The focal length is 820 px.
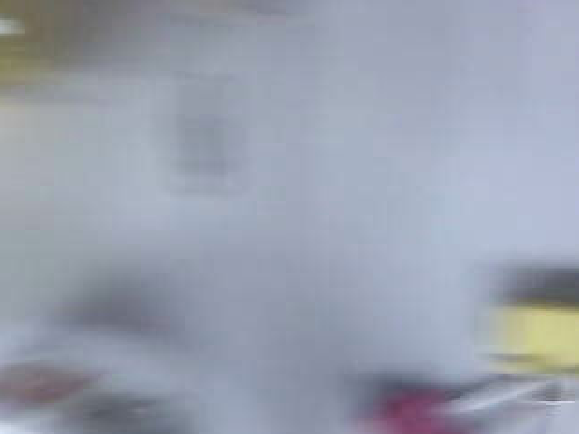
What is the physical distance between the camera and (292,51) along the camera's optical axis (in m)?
0.183

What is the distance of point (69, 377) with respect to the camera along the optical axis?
0.205 metres

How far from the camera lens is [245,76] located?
0.186 m

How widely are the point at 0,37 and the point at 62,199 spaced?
0.129 feet

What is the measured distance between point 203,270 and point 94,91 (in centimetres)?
4.9

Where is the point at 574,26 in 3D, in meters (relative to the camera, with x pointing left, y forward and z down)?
(-0.056, 0.171, -0.037)

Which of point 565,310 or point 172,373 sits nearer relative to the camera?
point 565,310

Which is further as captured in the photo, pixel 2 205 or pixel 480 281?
pixel 2 205

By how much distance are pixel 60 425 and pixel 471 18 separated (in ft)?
0.454

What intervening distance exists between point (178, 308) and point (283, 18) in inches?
2.77

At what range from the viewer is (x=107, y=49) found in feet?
0.626

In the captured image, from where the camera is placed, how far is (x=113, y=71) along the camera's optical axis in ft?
0.628

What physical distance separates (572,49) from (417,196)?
0.041 m

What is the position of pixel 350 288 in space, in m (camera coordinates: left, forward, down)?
(-0.014, 0.187, 0.016)

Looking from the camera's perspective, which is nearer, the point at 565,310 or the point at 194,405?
the point at 565,310

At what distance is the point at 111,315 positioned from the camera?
0.656 feet

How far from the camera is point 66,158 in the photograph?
197 mm

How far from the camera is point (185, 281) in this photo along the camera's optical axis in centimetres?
19.5

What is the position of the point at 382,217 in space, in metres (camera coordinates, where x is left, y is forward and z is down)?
(-0.020, 0.184, 0.000)

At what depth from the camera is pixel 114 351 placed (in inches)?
7.92

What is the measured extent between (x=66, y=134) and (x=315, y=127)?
60mm
